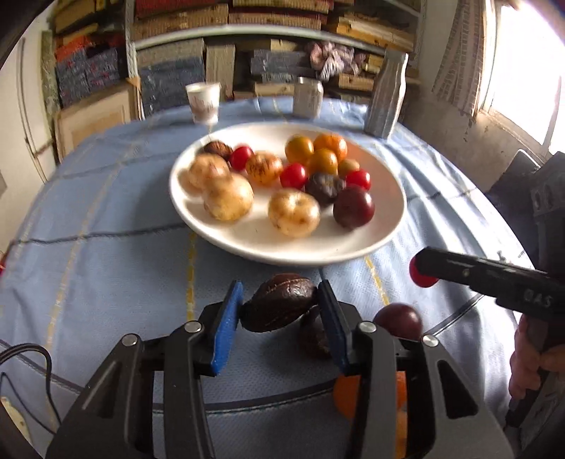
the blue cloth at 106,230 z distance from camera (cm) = 19
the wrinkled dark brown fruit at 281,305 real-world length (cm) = 5
